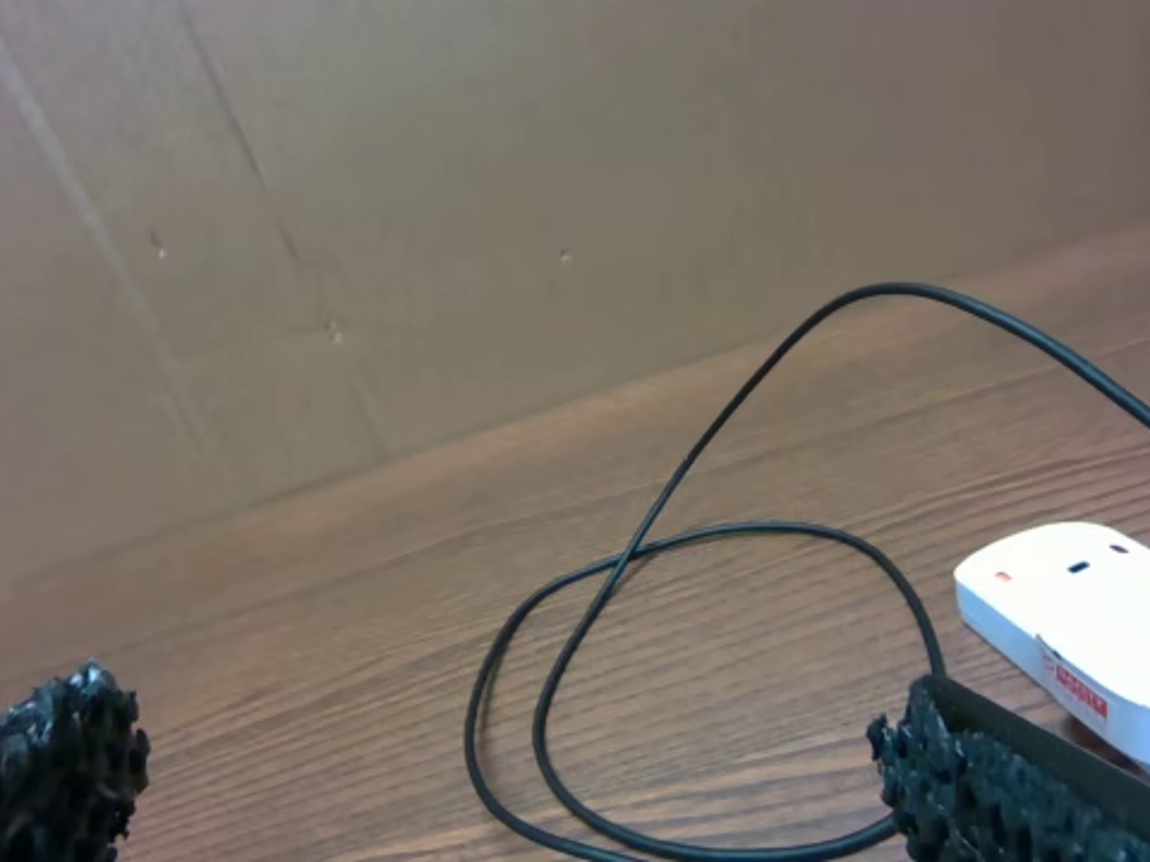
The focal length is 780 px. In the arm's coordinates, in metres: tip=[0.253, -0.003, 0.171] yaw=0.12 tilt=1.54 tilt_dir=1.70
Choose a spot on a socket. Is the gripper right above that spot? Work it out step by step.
Socket: pixel (1110, 626)
Spot straight below the gripper: below the picture
Offset right in the picture ≈ 0.136 m
Offset up in the picture ≈ 0.110 m
Picture right, in the arm's axes = (cos(yaw), sin(yaw)) = (cos(0.12), sin(0.12)) = (0.993, 0.120)
Picture up, in the arm's axes = (-sin(yaw), cos(yaw)) = (-0.120, 0.993)
Move = offset right × picture right + offset up × picture up = 0.136 × (0.993, 0.120) + 0.110 × (-0.120, 0.993) = (0.122, 0.126) m
New position = tip + move = (0.253, -0.003) + (0.122, 0.126) = (0.375, 0.123) m
Length of the move = √(0.122² + 0.126²) = 0.175 m
Lined up (within 0.02 m)? 0.175 ≥ 0.02, so no
